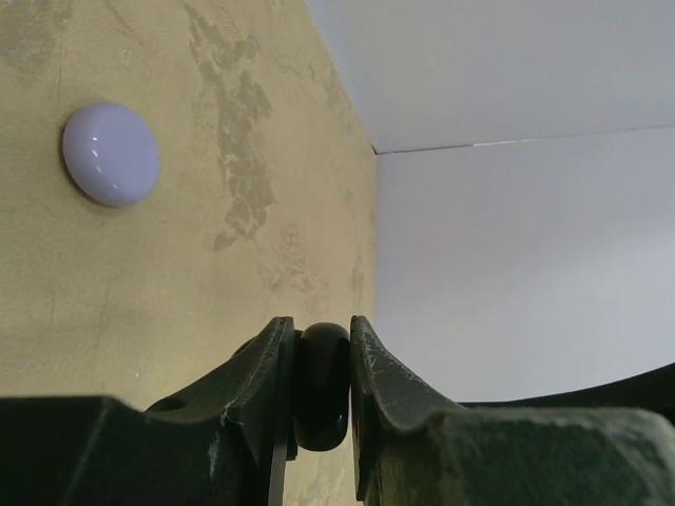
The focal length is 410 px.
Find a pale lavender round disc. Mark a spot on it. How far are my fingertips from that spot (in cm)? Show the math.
Where the fingertips would meet: at (320, 325), depth ≈ 14.8 cm
Pale lavender round disc: at (111, 152), depth ≈ 18.9 cm
Ahead = object depth − fingertip depth = 18.9 − 14.8 = 4.1 cm
Right of the fingertips ≈ -10.0 cm
Down from the fingertips ≈ -7.3 cm
Straight-line distance = √(ahead² + right² + down²) = √(4.1² + (-10.0)² + (-7.3)²) = 13.0 cm
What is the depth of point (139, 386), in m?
0.227
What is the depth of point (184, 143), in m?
0.270
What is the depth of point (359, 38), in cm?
59.1
